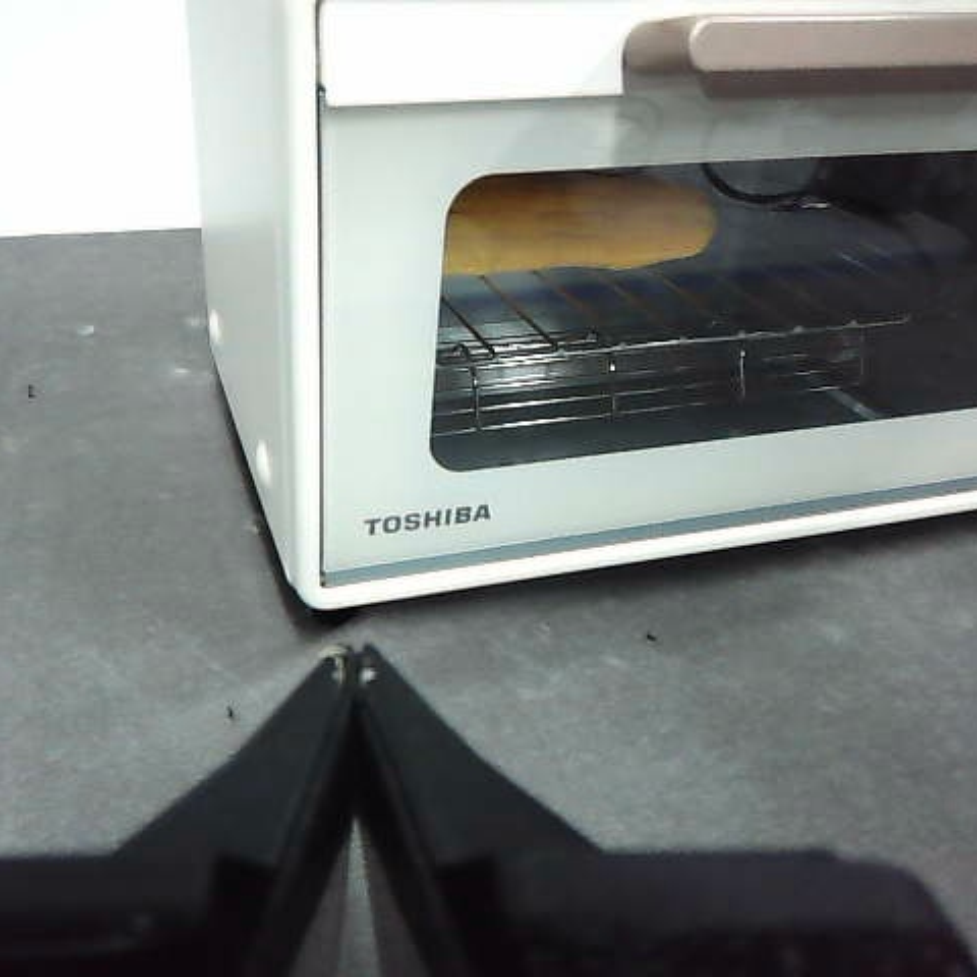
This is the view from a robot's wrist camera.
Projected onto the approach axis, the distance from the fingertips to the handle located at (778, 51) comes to 12cm.
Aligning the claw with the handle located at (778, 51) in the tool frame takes 9cm right and 9cm up.
